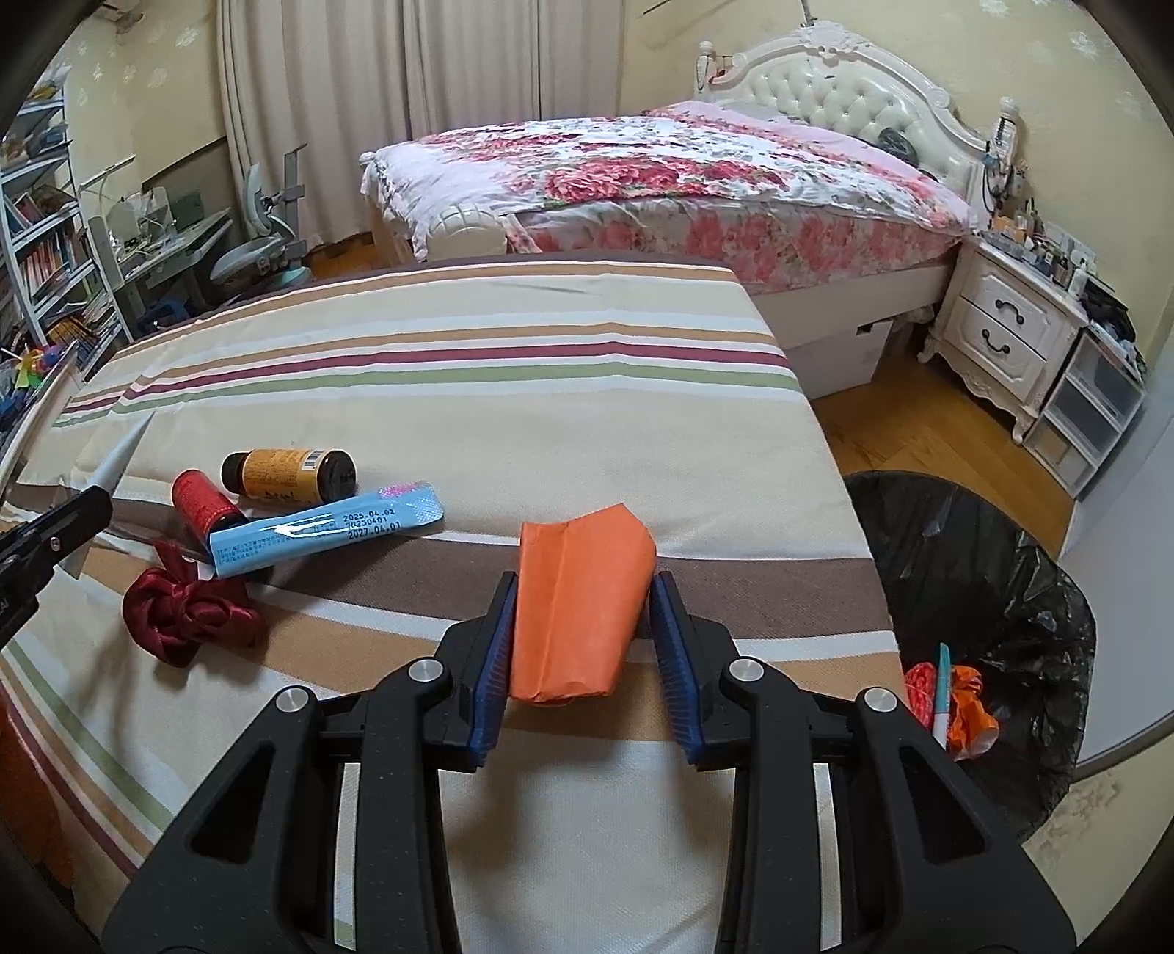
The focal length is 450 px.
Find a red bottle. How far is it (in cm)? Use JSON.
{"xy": [202, 500], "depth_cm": 14.0}
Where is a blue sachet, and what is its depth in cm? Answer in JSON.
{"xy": [323, 536], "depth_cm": 13.6}
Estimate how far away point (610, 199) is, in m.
0.530
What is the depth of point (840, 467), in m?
1.025
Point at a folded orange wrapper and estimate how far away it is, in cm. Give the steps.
Location: (577, 610)
Opposite edges: (516, 599), (643, 609)
Span in the image = sqrt((643 - 516)^2 + (609 - 599)^2) = 127 px
Actual span: about 3.2 cm
Depth = focal length * actual span / span in the image = 450 * 3.2 / 127 = 11.3 cm
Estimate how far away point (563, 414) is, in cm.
19.7
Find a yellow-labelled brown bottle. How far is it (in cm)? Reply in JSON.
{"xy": [290, 470], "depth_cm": 15.1}
